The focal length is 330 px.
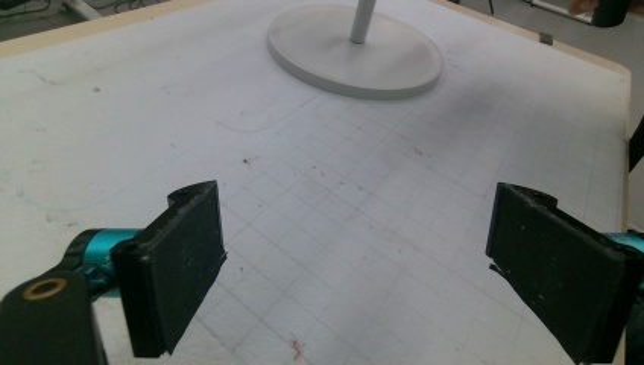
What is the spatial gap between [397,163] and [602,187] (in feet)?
0.621

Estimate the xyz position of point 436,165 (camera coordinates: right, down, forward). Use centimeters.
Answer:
(9.7, -1.5, 27.9)

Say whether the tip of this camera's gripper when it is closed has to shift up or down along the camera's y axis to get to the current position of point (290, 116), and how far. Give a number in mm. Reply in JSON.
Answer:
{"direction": "up", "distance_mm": 66}

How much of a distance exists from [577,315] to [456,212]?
0.609 feet

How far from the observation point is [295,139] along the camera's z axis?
27.5 centimetres

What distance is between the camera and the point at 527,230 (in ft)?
0.266

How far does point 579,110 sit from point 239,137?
1.268 ft

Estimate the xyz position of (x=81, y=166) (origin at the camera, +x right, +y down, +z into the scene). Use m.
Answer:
(-0.166, -0.011, 0.226)

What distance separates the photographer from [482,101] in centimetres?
36.1

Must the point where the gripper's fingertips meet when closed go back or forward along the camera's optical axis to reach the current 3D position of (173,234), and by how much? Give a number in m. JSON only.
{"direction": "back", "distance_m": 0.043}

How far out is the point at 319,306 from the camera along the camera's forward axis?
0.605 feet

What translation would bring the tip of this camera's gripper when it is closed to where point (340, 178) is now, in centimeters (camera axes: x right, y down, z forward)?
(0.5, -1.0, 13.9)

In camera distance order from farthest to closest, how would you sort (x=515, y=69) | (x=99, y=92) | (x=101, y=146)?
(x=515, y=69), (x=99, y=92), (x=101, y=146)

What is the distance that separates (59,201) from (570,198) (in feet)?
1.248

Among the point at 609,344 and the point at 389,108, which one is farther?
the point at 389,108

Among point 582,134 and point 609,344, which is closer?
point 609,344

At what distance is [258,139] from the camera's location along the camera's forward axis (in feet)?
0.884

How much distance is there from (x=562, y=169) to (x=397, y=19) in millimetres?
282

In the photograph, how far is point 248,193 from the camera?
231mm

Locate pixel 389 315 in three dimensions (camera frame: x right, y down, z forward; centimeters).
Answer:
(3.8, 7.5, 18.6)

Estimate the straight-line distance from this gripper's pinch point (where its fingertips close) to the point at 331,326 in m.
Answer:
0.096

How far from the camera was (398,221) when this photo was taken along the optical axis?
23.3 centimetres

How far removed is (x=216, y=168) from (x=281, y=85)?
0.124 meters

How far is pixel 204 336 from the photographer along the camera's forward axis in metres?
0.166

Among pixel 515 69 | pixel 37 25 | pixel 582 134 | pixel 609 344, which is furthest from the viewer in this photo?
pixel 37 25

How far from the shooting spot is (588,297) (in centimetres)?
6.5

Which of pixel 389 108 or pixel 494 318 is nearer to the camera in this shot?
pixel 494 318
